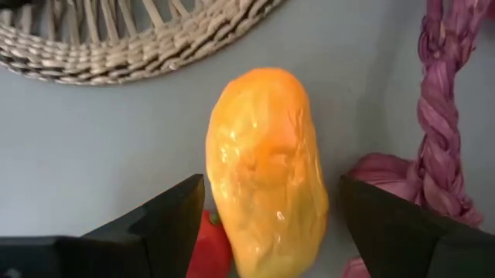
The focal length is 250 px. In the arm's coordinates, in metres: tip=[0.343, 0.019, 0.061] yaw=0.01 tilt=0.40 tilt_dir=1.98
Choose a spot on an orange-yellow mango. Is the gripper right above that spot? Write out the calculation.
Orange-yellow mango: pixel (266, 170)
Where the gripper would land: (273, 183)
Error right in the image ≈ -0.003 m
Error up in the image ≈ 0.005 m
Image right, in the arm's axes = (cos(yaw), sin(yaw)) = (cos(0.01), sin(0.01)) = (1.000, 0.010)
Image up, in the arm's axes = (-sin(yaw), cos(yaw)) = (-0.010, 1.000)
Move = error right × image right + error up × image up = -0.003 × (1.000, 0.010) + 0.005 × (-0.010, 1.000) = (-0.003, 0.005) m
New position = tip + move = (0.343, 0.019) + (-0.003, 0.005) = (0.340, 0.024) m
Distance to move = √((-0.003)² + 0.005²) = 0.006 m
Lined up (within 0.02 m)? 0.006 < 0.02, so yes
